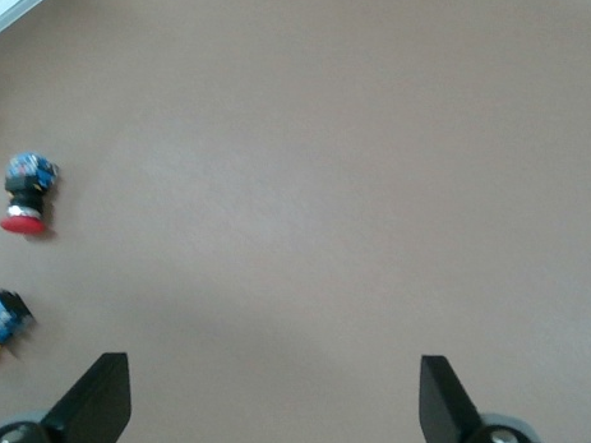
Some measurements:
Q: Give me the depth of the surface at [149, 332]. Round it. Use a full sentence.
A: The surface at [149, 332] has a depth from the camera of 44 cm.
Q: how far away is the surface at [91, 82] from the camera in this shot
Round it. Use a full sentence.
A: Along the camera's viewing axis, the surface at [91, 82] is 53 cm out.
Q: From this vantage point, how far off is the surface at [128, 51]? Round it. Use a full sentence.
A: The surface at [128, 51] appears at a camera distance of 53 cm.
Q: Estimate the camera's range to the surface at [400, 428]. Round it. Use a full sentence.
A: The picture puts the surface at [400, 428] at a depth of 37 cm.
